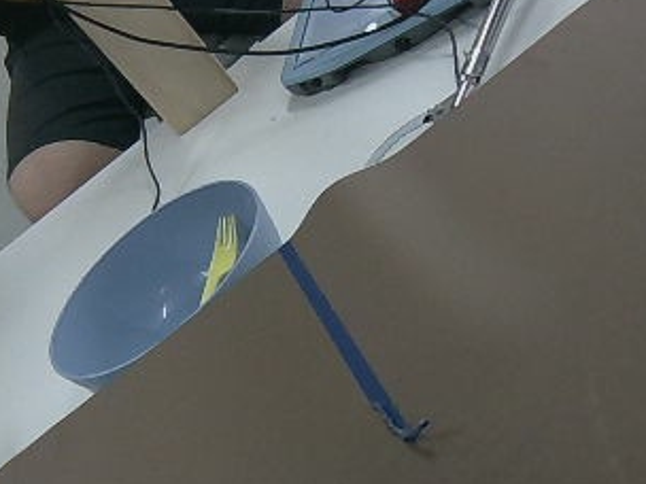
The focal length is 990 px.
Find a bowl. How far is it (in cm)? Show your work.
Position in the image: (143, 291)
Edge pixels: (52, 359), (258, 198)
Apparent size = √((258 - 52)² + (359 - 198)²) = 261 px
Real size ≈ 19.3 cm
Distance from the camera = focal length · real size / apparent size = 990 · 19.3 / 261 = 73.2 cm
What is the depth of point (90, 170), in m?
1.275
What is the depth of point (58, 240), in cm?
115.9
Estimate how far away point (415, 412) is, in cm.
46.2
